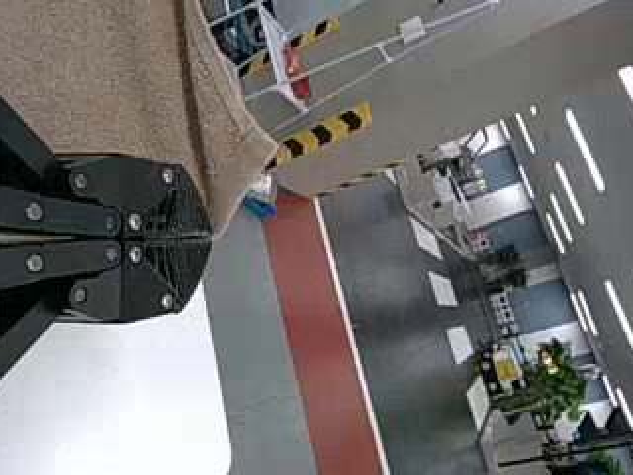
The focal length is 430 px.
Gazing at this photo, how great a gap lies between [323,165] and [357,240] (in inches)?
53.65

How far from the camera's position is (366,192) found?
16.358ft

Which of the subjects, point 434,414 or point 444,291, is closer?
point 434,414

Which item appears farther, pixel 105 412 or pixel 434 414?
pixel 434 414

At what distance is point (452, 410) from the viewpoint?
5013 millimetres

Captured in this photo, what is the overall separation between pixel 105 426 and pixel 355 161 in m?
2.526

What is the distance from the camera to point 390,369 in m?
3.632

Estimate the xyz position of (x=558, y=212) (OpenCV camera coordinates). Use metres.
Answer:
(5.426, -0.555, 9.139)

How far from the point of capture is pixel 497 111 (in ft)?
8.506

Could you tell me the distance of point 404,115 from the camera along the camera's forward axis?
2410mm

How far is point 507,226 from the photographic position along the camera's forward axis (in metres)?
13.945

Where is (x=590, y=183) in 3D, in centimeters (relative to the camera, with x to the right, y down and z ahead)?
(412.4, -82.1, 609.0)

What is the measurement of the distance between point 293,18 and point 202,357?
2683 mm

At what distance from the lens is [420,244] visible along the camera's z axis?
6868 mm

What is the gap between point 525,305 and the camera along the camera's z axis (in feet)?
45.120

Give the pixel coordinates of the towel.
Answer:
[115,80]

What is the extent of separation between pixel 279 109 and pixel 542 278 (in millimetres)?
13552

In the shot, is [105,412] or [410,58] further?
[410,58]
